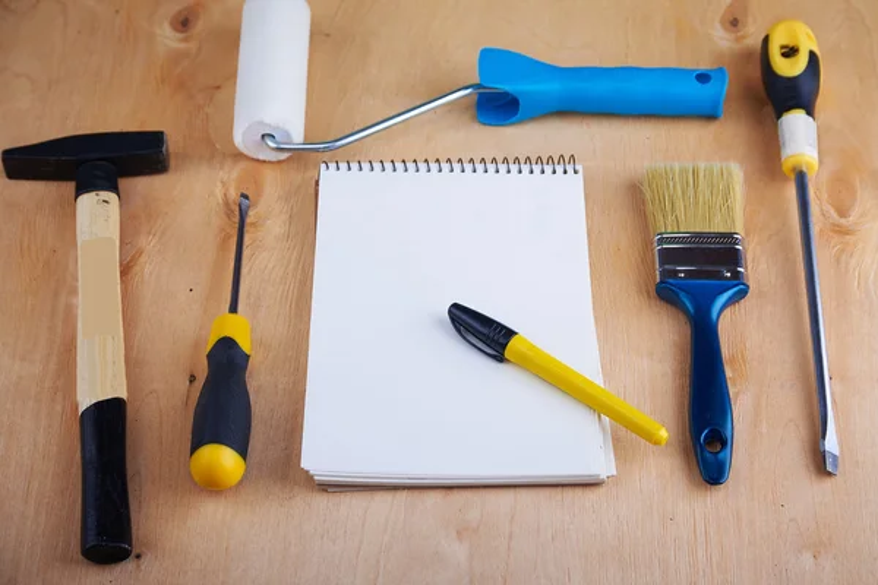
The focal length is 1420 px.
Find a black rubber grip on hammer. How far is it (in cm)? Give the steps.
Location: (104, 483)
Edge pixels: (103, 401), (107, 563)
Span in pixels = √((107 − 103)² + (563 − 401)²) = 162 px
True span ≈ 7.9 cm
Depth = focal length × true span / span in pixels = 1420 × 7.9 / 162 = 69.2 cm
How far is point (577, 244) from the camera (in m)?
0.778
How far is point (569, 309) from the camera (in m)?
0.757
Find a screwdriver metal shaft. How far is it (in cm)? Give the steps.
Location: (818, 328)
Edge pixels: (801, 173), (833, 474)
Span in pixels = √((833 − 801)² + (474 − 173)²) = 303 px
True span ≈ 15.5 cm
Depth = focal length × true span / span in pixels = 1420 × 15.5 / 303 = 72.6 cm
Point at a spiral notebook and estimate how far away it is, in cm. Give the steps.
Location: (413, 342)
Edge pixels: (445, 483), (454, 161)
Span in pixels = √((454 − 445)² + (483 − 161)²) = 322 px
True span ≈ 16.9 cm
Depth = focal length × true span / span in pixels = 1420 × 16.9 / 322 = 74.5 cm
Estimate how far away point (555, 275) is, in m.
0.767
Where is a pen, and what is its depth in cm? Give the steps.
Location: (550, 370)
Edge pixels: (448, 309), (665, 438)
Span in pixels = √((665 − 448)² + (438 − 309)²) = 252 px
True span ≈ 12.8 cm
Depth = focal length × true span / span in pixels = 1420 × 12.8 / 252 = 72.1 cm
